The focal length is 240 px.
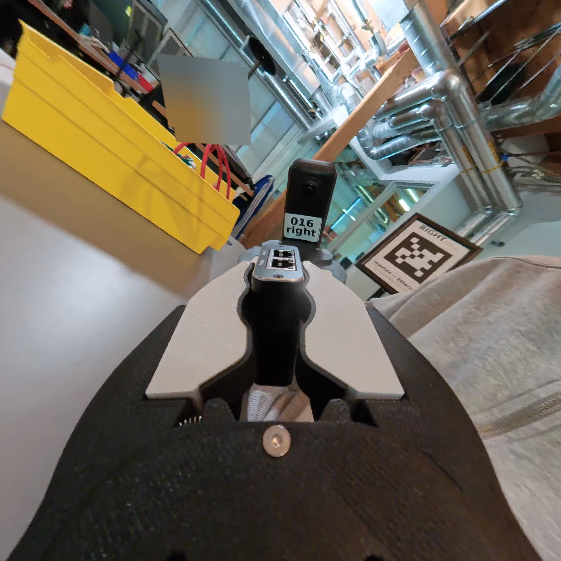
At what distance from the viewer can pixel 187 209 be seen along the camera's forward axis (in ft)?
1.14

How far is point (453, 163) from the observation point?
2943 millimetres

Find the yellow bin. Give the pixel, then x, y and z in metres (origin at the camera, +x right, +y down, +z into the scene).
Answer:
[106, 142], at (-0.216, -0.171, 0.293)

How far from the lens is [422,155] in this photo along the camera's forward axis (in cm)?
346.1

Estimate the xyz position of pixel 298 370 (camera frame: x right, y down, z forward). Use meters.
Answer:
(0.006, 0.030, 0.080)

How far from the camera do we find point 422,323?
0.32 meters

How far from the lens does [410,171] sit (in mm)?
3606

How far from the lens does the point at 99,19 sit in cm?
255.4

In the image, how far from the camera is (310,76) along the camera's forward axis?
431.4cm

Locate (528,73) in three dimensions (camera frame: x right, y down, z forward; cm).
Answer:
(237.2, -197.8, 225.2)

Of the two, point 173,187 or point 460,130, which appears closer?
point 173,187

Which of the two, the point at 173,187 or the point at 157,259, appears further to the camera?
the point at 173,187

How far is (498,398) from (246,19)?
6001 mm

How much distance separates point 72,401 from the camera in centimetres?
12.6

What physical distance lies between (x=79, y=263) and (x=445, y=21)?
3474mm

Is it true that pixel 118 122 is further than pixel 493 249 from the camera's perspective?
No

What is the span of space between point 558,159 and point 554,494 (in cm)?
374.3

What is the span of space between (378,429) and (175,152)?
1.372ft
